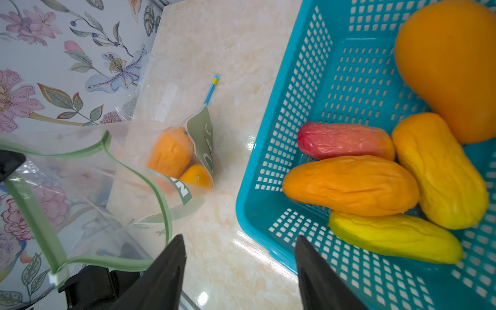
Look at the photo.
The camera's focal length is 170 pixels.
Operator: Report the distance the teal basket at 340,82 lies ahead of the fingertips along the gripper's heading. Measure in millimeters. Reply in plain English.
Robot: The forward offset of the teal basket at 340,82 from the gripper's fingertips along the gripper's axis is 233 millimeters.
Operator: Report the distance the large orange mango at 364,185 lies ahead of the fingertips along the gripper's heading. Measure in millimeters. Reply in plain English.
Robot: The forward offset of the large orange mango at 364,185 from the gripper's fingertips along the gripper's axis is 95 millimeters.
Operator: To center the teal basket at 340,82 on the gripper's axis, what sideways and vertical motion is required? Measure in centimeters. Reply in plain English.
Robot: In the gripper's frame, pointing the fingers straight at the teal basket at 340,82 calls for a shift of 15.5 centimeters right and 5.2 centimeters up.
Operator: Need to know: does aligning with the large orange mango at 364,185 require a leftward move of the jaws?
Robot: no
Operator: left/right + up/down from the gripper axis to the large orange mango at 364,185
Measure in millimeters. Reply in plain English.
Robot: To line the gripper up with the large orange mango at 364,185 in its own frame, it should move 136 millimeters right and 34 millimeters down.
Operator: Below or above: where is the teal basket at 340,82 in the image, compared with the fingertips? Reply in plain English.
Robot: In the image, the teal basket at 340,82 is above the fingertips.
